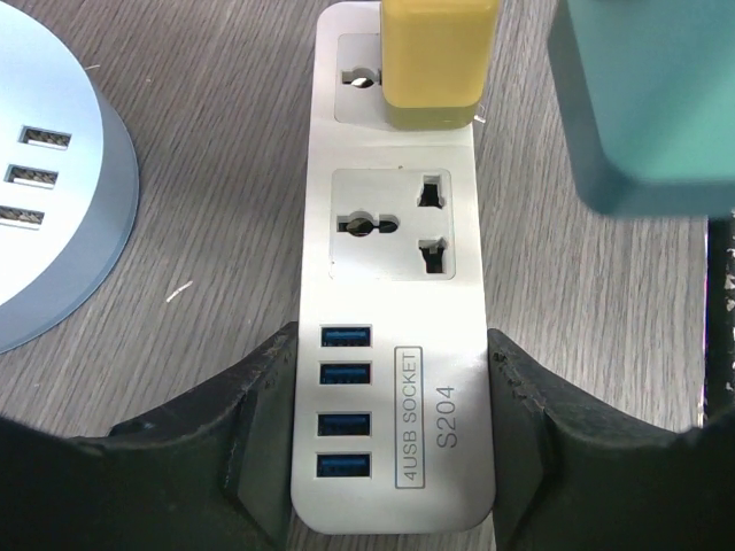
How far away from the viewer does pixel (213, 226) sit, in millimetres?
approximately 169 mm
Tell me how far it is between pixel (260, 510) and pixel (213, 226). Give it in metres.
approximately 0.098 m
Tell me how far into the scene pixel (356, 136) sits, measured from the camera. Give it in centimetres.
approximately 14.6 cm
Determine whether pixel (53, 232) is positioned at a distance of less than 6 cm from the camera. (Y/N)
N
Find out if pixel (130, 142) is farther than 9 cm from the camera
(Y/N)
Y
